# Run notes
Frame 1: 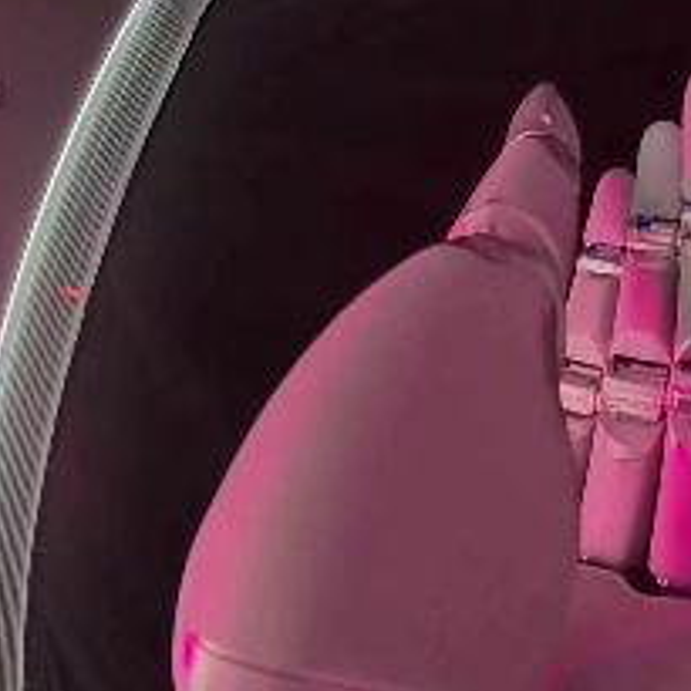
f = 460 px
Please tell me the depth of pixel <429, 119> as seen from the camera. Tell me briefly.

Around 744 millimetres.

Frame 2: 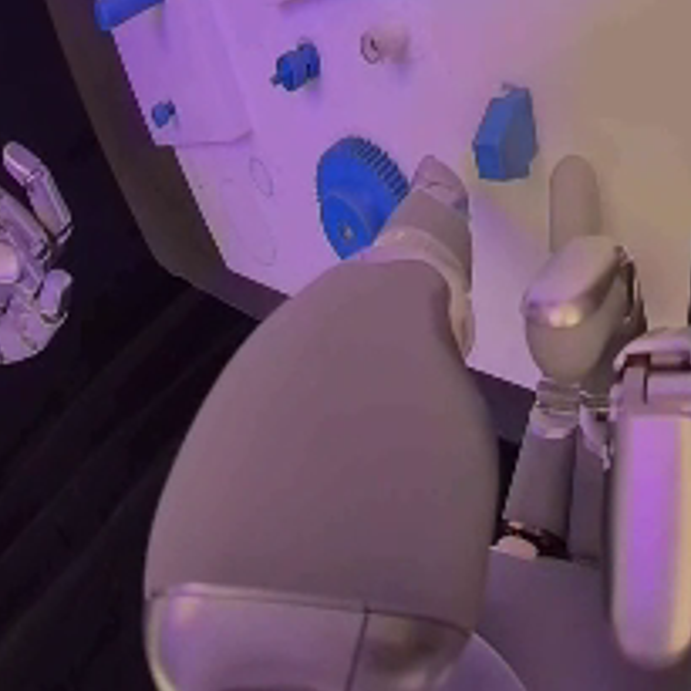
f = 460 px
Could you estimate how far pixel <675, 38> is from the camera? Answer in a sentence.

Pixel <675, 38> sits about 89 millimetres away.

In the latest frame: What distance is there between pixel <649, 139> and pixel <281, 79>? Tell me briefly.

~153 millimetres

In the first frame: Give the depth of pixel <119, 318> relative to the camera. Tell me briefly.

Looks like 1164 millimetres.

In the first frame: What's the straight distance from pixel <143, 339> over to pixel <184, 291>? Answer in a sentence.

That's roughly 152 millimetres.

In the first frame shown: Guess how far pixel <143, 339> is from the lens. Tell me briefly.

Looks like 1071 millimetres.

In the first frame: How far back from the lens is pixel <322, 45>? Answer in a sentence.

I'd estimate 998 millimetres.

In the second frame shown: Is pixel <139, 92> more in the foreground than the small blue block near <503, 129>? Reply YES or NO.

NO.

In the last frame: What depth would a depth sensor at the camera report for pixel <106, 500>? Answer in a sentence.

That's 859 millimetres.

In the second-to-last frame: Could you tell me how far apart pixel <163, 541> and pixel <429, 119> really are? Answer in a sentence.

They're about 800 millimetres apart.

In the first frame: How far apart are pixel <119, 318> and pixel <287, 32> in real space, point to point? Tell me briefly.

Estimated: 721 millimetres.

